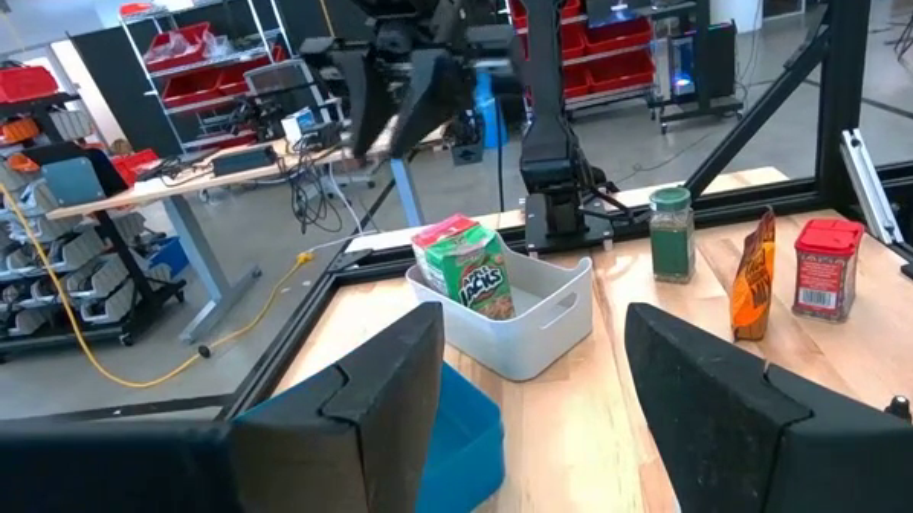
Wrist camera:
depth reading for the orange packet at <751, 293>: 46cm
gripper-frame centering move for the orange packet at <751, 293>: right by 23cm, then down by 14cm
